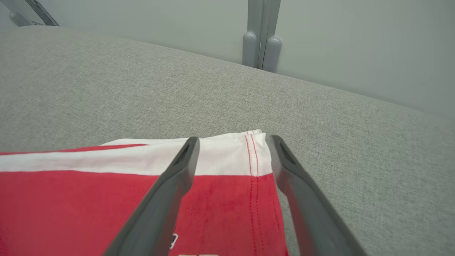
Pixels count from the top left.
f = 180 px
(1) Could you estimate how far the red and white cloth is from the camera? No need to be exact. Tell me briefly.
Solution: Estimated at 5 inches.
